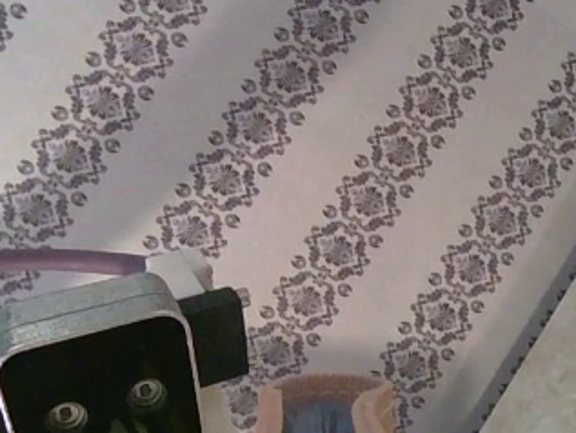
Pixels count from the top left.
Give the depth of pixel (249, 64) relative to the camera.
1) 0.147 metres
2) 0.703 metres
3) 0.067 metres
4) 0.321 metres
2
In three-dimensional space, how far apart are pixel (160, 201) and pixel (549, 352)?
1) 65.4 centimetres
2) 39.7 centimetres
2
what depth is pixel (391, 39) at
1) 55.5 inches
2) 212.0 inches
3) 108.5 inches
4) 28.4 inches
4
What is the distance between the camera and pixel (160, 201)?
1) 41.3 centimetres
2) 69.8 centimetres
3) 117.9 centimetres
2
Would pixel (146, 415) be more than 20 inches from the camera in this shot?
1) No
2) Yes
1
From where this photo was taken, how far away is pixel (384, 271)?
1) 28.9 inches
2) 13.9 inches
1
